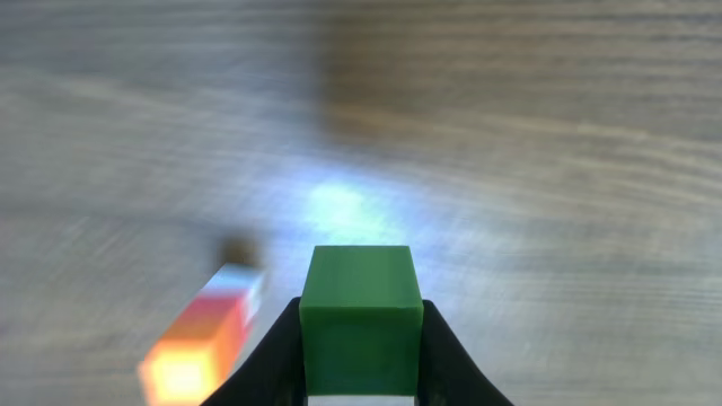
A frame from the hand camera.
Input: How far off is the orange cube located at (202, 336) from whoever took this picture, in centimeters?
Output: 16.5 cm
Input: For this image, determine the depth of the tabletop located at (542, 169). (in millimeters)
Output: 201 mm
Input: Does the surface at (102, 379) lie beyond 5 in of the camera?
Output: yes
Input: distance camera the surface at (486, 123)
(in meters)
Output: 0.195 m
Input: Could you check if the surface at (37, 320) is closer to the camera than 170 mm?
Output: no
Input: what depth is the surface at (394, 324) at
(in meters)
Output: 0.080 m
